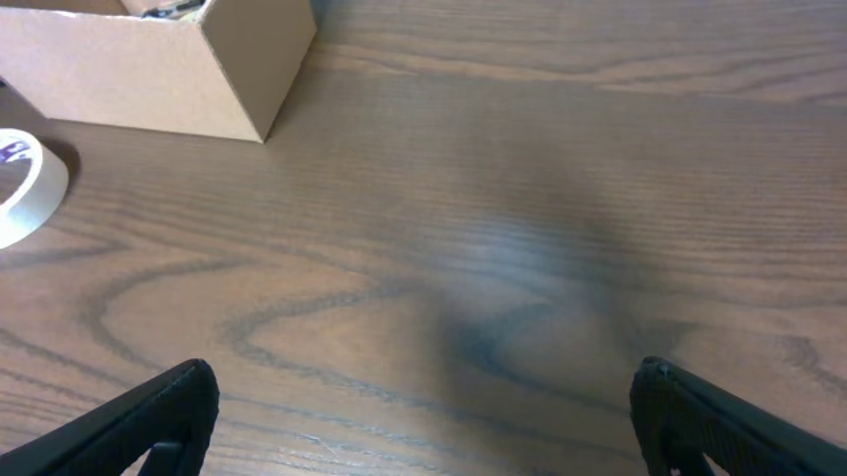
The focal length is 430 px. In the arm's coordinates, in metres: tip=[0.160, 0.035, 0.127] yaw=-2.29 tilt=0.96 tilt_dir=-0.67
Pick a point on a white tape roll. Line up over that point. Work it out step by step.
White tape roll: at (31, 205)
Spot straight below the gripper: (438, 446)
Gap right in the image ≈ -0.271 m
Gap up in the image ≈ 0.142 m
Image right, in the arm's axes = (cos(yaw), sin(yaw)) = (cos(-2.29), sin(-2.29)) = (-0.659, -0.752)
Image up, in the arm's axes = (-sin(yaw), cos(yaw)) = (0.752, -0.659)
Move = gap right * image right + gap up * image up = -0.271 * (-0.659, -0.752) + 0.142 * (0.752, -0.659) = (0.285, 0.110) m
Goal = tip + move = (0.160, 0.035) + (0.285, 0.110) = (0.445, 0.145) m
Length of the move = sqrt(0.285^2 + 0.110^2) = 0.305 m
Already lined up (within 0.02 m)? 0.305 >= 0.02, so no
